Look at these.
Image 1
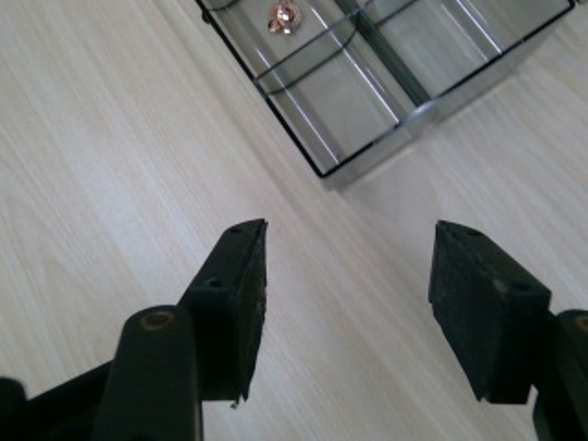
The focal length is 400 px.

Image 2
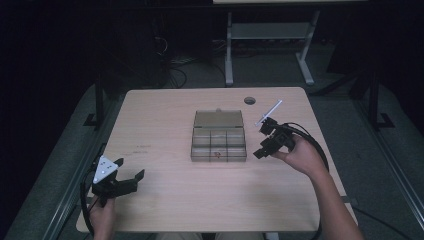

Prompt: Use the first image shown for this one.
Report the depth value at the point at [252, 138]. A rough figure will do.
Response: Approx. 8 inches

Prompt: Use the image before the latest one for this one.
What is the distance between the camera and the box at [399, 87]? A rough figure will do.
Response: Approx. 8 inches

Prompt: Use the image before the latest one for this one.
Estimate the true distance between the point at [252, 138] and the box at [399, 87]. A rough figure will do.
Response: Approx. 3 inches

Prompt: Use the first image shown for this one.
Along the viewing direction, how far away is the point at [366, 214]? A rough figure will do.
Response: Approx. 8 inches

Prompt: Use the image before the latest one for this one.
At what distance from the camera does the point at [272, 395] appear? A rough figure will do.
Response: Approx. 8 inches

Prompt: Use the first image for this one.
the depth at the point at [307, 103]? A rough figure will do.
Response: Approx. 8 inches

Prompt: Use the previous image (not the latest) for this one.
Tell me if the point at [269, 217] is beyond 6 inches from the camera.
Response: Yep

